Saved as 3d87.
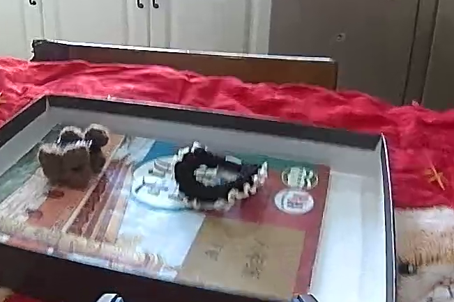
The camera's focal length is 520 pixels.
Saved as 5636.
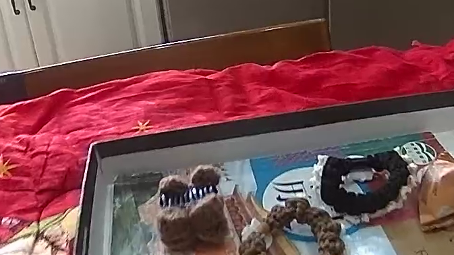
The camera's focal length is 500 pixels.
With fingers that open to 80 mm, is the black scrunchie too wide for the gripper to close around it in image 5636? No
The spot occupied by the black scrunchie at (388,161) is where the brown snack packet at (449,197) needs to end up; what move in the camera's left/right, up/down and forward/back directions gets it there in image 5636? 32 mm left, 23 mm up, 33 mm forward
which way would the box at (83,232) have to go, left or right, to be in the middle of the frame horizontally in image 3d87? Right
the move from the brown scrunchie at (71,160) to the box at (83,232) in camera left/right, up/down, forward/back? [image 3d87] 17 mm right, 52 mm down, 35 mm back
